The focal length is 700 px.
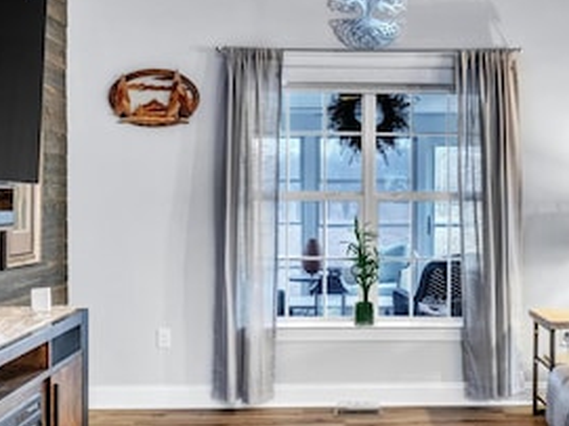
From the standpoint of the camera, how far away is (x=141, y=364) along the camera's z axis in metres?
4.31

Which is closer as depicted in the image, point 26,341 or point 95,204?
point 26,341

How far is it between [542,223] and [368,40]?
1520 mm

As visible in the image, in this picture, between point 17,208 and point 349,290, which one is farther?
point 349,290

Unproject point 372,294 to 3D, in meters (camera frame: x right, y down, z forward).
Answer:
(0.56, 0.51, 4.34)

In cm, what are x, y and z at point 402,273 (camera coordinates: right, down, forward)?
(75, 39, 439)

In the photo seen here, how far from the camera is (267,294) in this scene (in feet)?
13.7

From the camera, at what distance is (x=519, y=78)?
4124 millimetres

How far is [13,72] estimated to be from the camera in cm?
295

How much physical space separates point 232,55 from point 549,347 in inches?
98.5

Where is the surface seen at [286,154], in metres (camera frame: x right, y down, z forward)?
(0.02, -0.36, 4.35)

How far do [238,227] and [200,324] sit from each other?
0.64 m

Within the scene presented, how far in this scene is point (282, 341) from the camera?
426 cm

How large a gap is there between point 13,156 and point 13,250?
2.47 ft

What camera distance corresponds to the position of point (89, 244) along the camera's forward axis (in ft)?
14.3

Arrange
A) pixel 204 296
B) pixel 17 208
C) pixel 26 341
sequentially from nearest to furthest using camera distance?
pixel 26 341, pixel 17 208, pixel 204 296

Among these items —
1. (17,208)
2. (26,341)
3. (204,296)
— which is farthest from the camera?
(204,296)

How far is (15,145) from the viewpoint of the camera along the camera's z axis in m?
3.00

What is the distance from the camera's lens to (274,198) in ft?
13.8

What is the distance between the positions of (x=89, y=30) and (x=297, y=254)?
1.82 m

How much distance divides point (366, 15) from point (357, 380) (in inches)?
86.3

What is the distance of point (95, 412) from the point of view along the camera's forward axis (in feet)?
13.8

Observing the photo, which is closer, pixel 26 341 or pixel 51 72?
pixel 26 341
